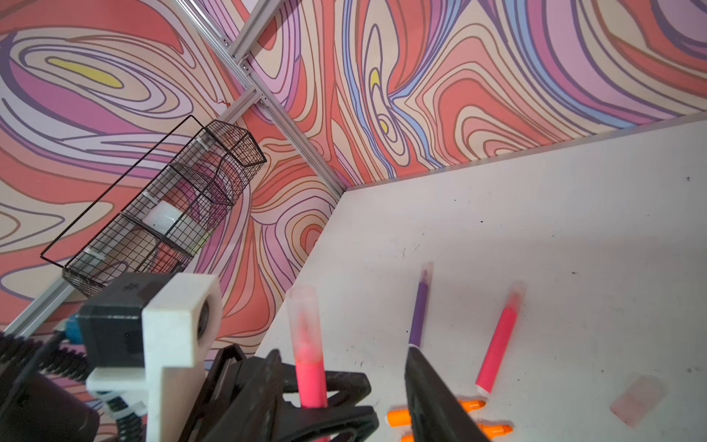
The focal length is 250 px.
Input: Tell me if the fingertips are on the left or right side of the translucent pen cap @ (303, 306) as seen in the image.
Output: right
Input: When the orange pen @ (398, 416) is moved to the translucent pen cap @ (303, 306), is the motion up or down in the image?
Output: up
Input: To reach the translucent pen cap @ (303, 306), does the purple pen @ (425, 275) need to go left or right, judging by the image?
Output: left
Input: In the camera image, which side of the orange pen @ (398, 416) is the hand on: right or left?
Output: left
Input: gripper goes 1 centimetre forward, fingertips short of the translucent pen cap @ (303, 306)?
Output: Yes
